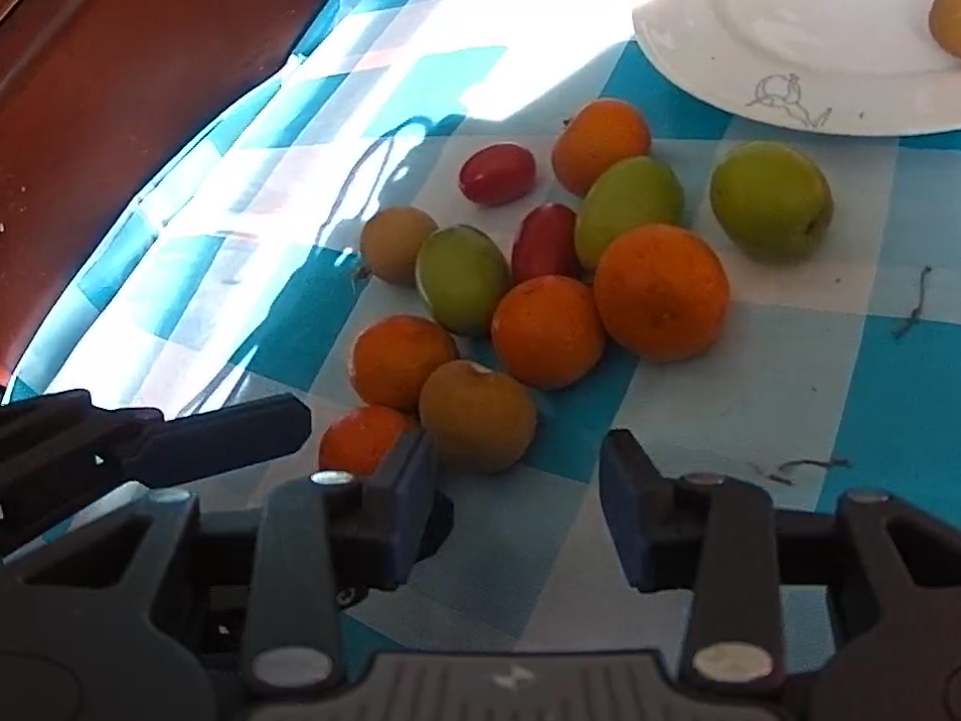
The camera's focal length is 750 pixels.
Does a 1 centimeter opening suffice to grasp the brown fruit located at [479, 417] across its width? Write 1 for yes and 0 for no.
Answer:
0
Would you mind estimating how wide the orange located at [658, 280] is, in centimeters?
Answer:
3.2 centimeters or so.
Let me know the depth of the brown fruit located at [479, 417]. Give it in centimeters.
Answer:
That's 18.3 centimeters.
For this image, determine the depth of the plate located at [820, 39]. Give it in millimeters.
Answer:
Roughly 228 millimeters.
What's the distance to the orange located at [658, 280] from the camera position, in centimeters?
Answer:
Roughly 17.4 centimeters from the viewpoint.
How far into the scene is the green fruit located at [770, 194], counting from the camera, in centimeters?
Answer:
Estimated at 17.7 centimeters.
